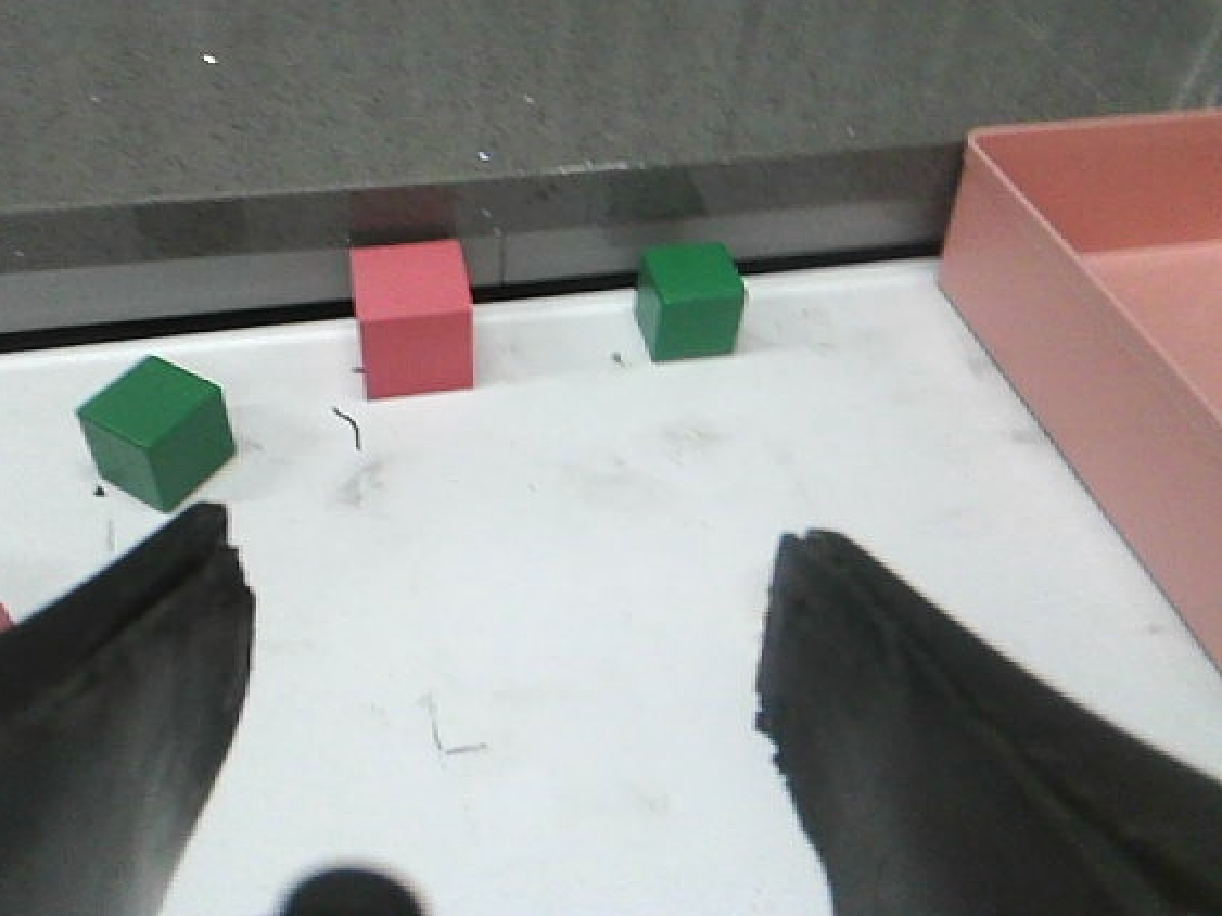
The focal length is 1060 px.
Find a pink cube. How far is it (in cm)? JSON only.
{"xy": [413, 307], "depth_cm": 53.9}
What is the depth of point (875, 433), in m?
0.563
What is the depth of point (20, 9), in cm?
69.5
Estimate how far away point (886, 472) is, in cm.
54.3
